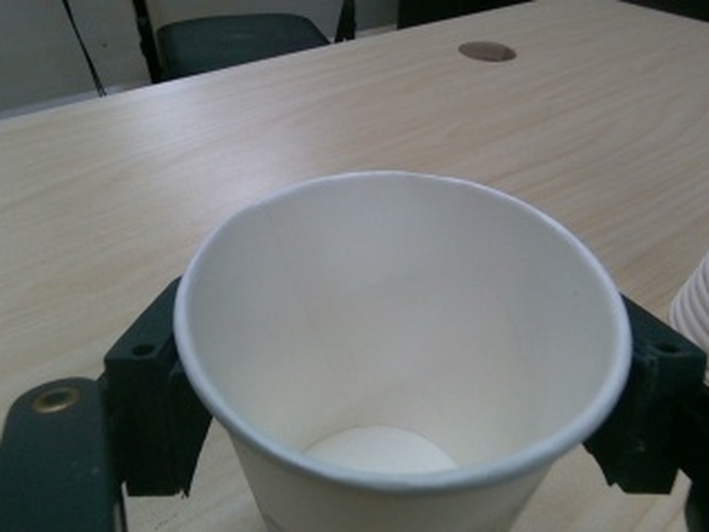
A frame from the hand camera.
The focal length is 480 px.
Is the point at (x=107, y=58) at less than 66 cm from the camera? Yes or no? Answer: No.
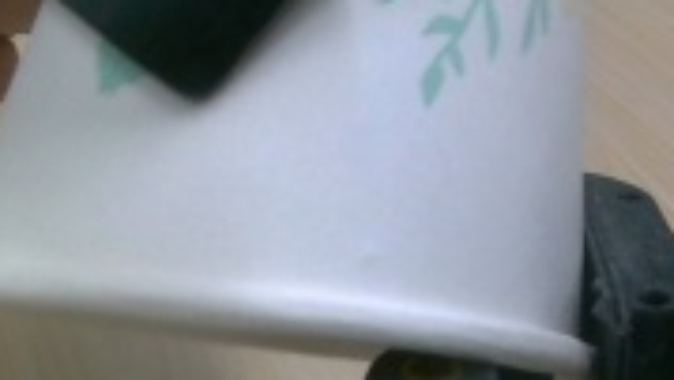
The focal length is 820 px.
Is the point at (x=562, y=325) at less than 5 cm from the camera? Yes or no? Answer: No.
